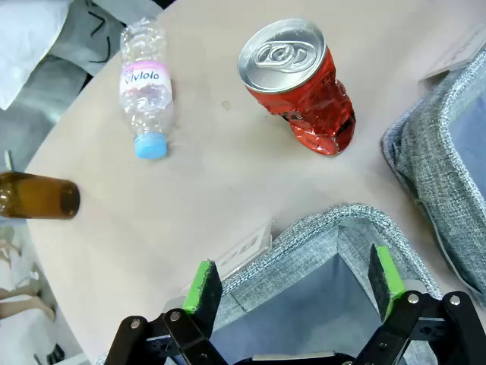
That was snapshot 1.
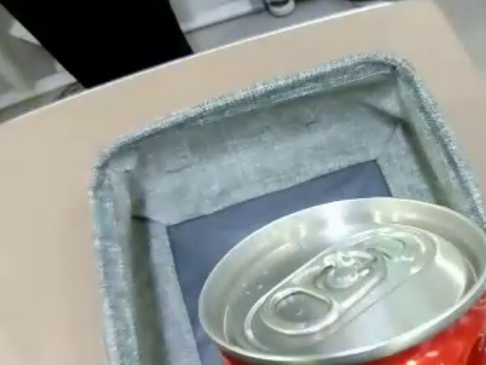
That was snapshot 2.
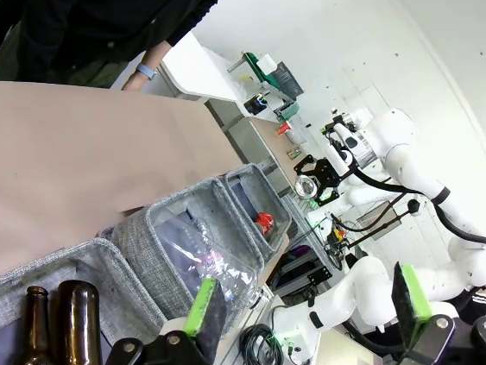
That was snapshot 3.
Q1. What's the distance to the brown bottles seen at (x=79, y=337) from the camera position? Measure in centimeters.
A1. 27.0 centimeters

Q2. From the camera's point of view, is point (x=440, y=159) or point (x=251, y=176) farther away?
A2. point (x=440, y=159)

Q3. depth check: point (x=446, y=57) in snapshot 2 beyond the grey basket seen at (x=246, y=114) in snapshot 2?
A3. yes

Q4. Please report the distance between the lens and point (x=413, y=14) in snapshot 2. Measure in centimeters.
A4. 42.5 centimeters

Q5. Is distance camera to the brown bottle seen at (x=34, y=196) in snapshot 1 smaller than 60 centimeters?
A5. yes

